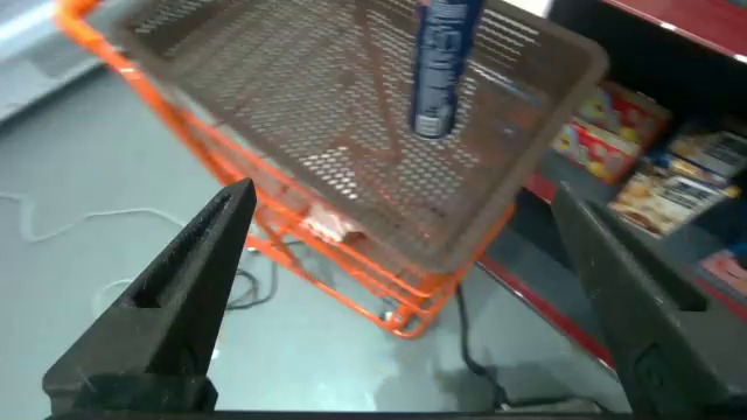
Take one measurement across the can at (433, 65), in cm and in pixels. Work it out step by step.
True span ≈ 5.3 cm
Edges: (416, 63), (463, 70)
Apparent span = √((463 − 416)² + (70 − 63)²) = 48 px
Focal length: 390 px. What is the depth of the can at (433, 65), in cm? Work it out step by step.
Distance from the camera = focal length × true span ÷ apparent span = 390 × 5.3 ÷ 48 = 43.1 cm
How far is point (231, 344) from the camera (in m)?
1.133
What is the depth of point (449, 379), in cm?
106.5
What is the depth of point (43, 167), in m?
1.414
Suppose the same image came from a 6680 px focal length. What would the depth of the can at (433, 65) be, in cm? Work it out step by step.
Distance from the camera = focal length × true span ÷ apparent span = 6680 × 5.3 ÷ 48 = 737.6 cm
